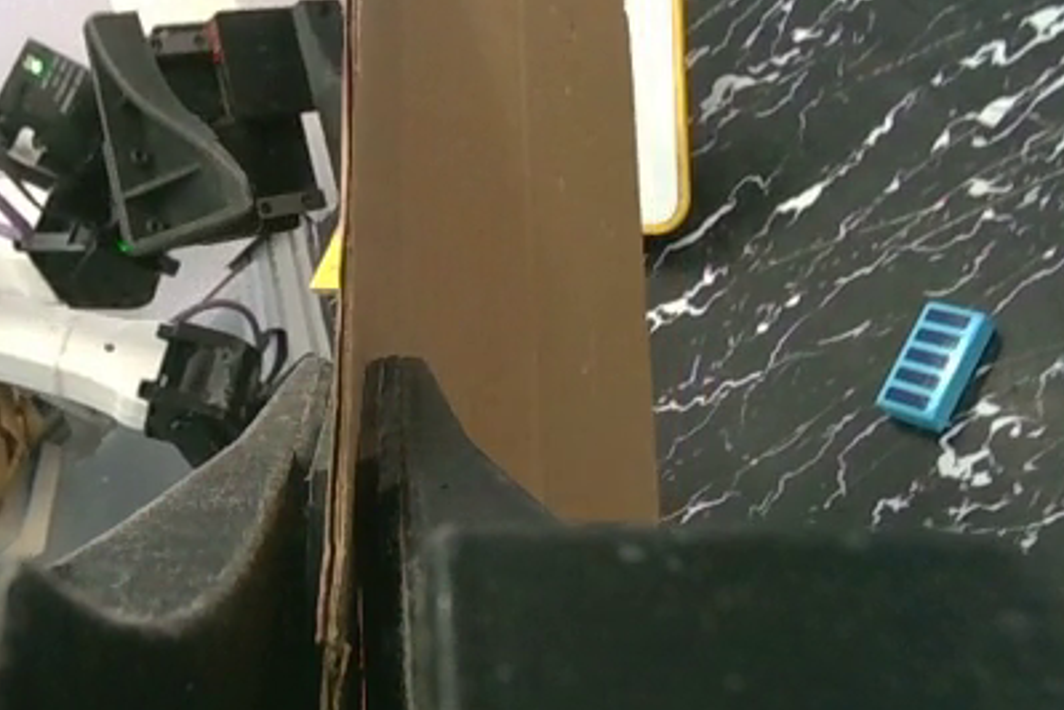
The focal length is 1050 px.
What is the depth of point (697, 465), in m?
0.561
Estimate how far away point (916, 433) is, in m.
0.487
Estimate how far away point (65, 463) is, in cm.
110.2
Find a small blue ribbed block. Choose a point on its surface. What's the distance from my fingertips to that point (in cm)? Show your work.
Where the fingertips would meet: pixel (360, 374), depth ≈ 14.9 cm
Small blue ribbed block: pixel (945, 345), depth ≈ 48.5 cm
Forward = object depth − fingertip depth = 48.5 − 14.9 = 33.6 cm
Right of the fingertips ≈ 25.4 cm
Down from the fingertips ≈ 2.5 cm
Straight-line distance = √(forward² + right² + down²) = √(33.6² + 25.4² + 2.5²) = 42.2 cm
